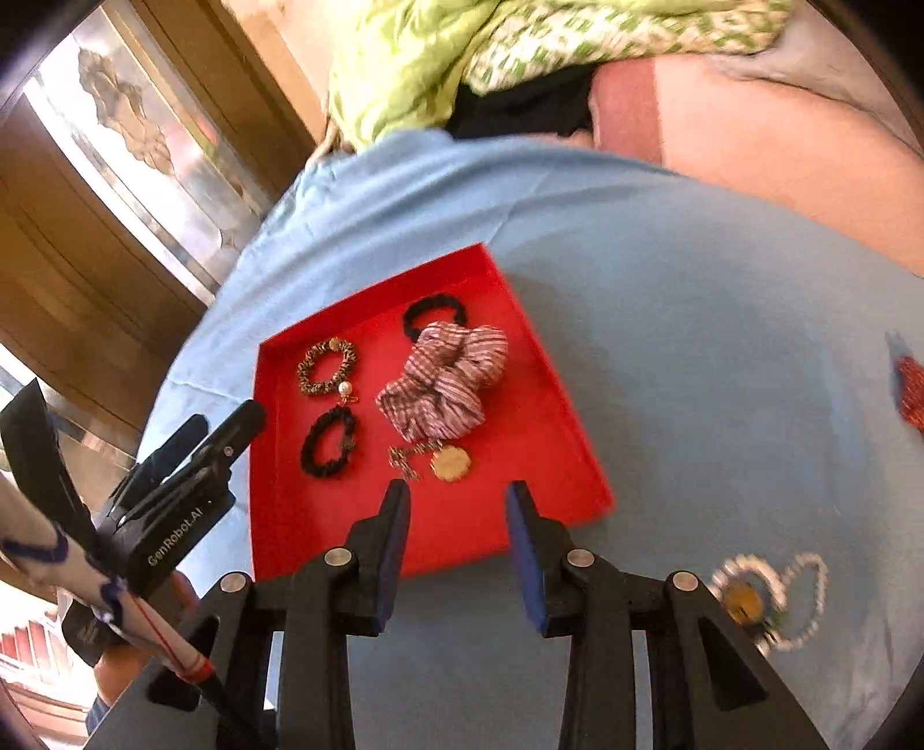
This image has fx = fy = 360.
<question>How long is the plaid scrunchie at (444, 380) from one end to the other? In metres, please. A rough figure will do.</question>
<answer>0.10 m</answer>
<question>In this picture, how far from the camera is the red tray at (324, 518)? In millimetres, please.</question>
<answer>240 mm</answer>
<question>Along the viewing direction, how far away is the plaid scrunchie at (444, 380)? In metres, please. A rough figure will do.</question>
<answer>0.23 m</answer>
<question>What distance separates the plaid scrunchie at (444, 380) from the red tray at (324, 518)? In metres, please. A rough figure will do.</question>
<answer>0.14 m</answer>
